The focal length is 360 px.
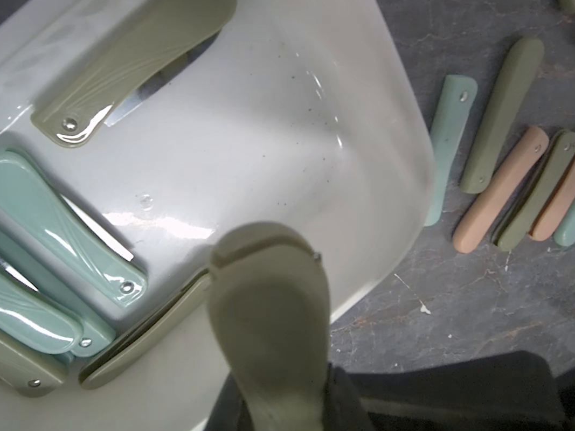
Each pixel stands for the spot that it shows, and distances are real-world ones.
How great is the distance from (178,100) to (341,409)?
14.2 centimetres

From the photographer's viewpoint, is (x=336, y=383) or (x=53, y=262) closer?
(x=336, y=383)

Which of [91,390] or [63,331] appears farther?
[91,390]

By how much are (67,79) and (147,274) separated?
107 mm

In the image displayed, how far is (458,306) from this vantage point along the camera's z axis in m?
0.33

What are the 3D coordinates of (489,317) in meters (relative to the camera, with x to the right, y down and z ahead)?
(0.192, 0.089, 0.358)

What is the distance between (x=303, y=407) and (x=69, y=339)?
15.9 cm

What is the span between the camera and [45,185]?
0.16 meters

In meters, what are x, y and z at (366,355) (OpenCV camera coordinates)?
(0.067, 0.109, 0.320)

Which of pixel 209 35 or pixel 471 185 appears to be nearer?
pixel 209 35

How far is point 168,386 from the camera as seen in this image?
206mm

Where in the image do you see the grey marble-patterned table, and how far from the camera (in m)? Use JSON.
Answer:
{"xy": [471, 311], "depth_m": 0.344}

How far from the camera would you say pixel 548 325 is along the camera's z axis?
407 millimetres

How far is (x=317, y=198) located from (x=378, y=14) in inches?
4.55

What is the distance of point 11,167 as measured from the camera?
0.500 ft

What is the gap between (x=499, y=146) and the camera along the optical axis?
0.25 metres

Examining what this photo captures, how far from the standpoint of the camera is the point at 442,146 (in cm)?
22.9

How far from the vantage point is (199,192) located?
0.20m

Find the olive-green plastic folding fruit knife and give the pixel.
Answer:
(268,327)
